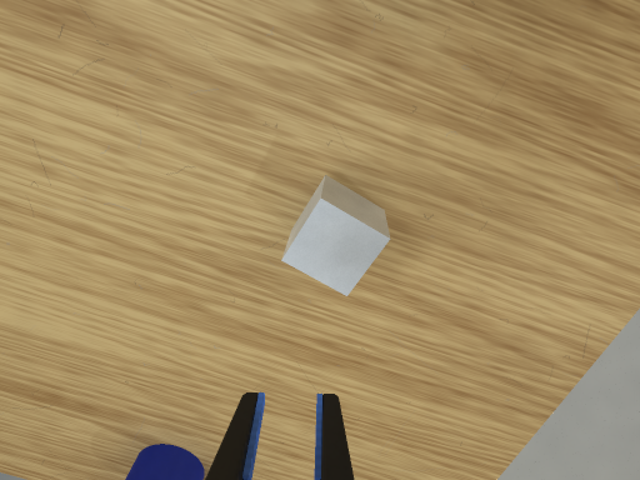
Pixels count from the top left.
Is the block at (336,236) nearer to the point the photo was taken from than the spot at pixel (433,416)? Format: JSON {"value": true}
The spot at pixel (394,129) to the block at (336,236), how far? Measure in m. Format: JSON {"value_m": 0.069}
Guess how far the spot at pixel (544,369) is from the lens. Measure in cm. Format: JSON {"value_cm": 28.6}
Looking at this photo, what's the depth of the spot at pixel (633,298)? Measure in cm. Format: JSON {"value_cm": 25.8}
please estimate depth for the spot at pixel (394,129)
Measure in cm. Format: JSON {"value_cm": 22.4}
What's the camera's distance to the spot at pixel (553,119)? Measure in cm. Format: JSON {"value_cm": 21.6}
